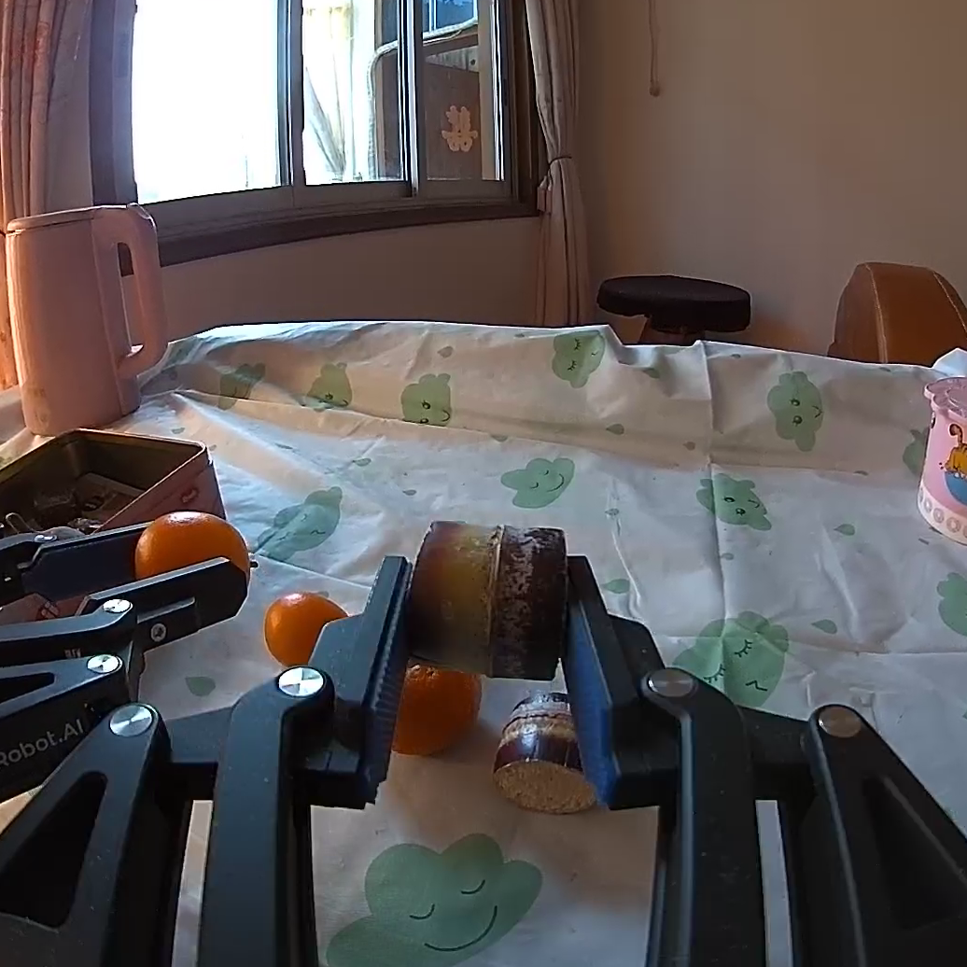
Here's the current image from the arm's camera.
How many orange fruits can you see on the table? Three.
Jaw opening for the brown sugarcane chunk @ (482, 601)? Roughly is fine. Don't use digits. three centimetres
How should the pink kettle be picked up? By its handle, keeping it upright.
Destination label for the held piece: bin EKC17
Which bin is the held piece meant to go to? It should go to bin EKC17.
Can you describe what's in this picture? A black gripper holds a dark, round chunk above a table covered with a white cloth with green smiling cloud shapes, with orange fruits, another chunk, an open tin, a pink kettle and a second gripper nearby.
